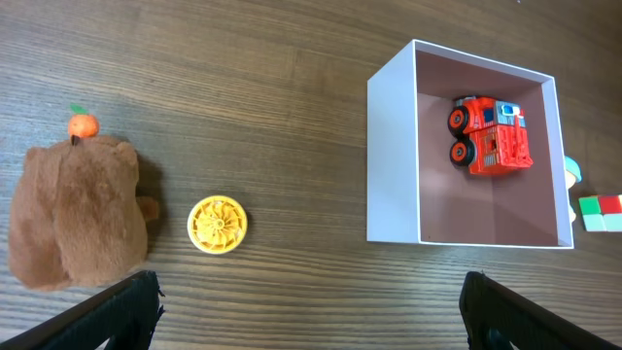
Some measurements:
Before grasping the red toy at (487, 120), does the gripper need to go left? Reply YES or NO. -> NO
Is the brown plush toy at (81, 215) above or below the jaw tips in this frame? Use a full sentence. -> The brown plush toy at (81, 215) appears above the jaw tips in the frame.
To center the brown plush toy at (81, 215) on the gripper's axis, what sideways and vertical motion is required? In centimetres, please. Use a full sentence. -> The alignment correction needed for the brown plush toy at (81, 215) in gripper coordinates is 14.5 centimetres left and 3.7 centimetres down.
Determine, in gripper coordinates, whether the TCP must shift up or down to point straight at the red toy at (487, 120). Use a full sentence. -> In the gripper frame, pointing straight at the red toy at (487, 120) requires the gripper to move down.
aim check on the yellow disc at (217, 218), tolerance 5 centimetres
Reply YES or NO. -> NO
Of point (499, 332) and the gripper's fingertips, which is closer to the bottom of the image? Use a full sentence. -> Point (499, 332) is nearer the bottom of the image than the gripper's fingertips.
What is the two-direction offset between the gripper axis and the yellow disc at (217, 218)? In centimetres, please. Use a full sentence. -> The alignment correction needed for the yellow disc at (217, 218) in the tool frame is 8.2 centimetres left and 8.2 centimetres down.
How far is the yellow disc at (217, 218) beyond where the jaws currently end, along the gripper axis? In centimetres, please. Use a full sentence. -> Along where the gripper points, the separation between its tips and the yellow disc at (217, 218) is 15.9 centimetres.
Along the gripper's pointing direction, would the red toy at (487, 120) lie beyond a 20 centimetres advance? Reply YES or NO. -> YES
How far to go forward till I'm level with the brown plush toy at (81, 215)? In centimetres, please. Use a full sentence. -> The axial distance from the jaws to the brown plush toy at (81, 215) is 9.5 centimetres.
